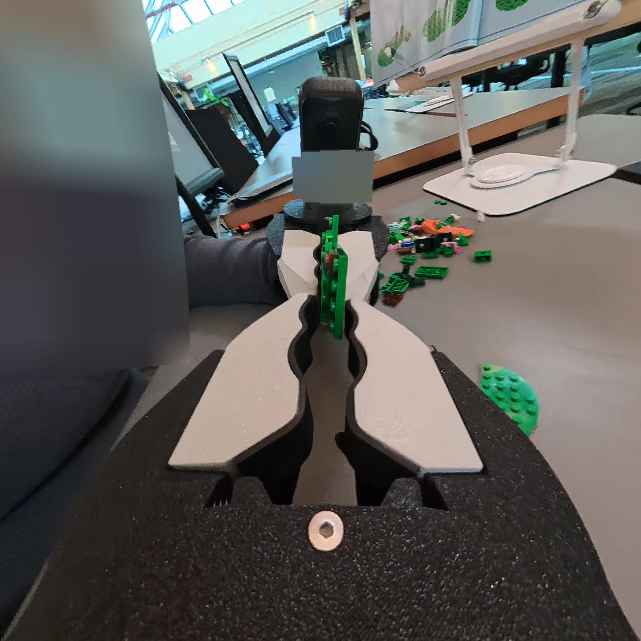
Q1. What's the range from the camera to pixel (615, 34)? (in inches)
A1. Approximately 59.5 inches.

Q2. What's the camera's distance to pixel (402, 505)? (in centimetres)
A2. Estimated at 5.5 centimetres.

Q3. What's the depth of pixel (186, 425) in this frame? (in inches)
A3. Maybe 2.8 inches.

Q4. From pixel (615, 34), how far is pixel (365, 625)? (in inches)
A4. ~101.9 inches

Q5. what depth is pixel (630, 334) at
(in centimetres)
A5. 19.6 centimetres from the camera.

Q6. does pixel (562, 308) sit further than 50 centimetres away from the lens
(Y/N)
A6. N

